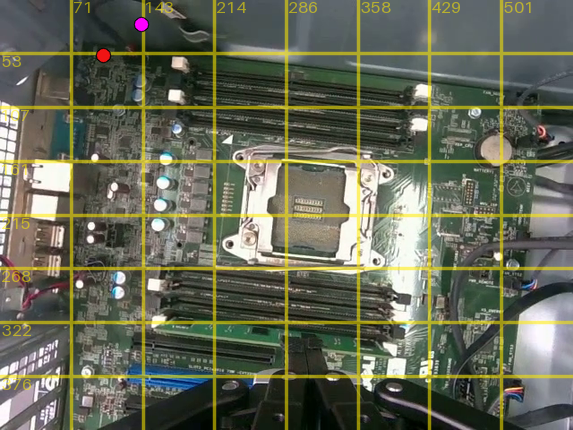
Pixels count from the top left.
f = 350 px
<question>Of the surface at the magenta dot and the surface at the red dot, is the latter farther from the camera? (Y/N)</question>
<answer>Y</answer>
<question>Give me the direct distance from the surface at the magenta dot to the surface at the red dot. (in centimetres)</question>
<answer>4.9 cm</answer>
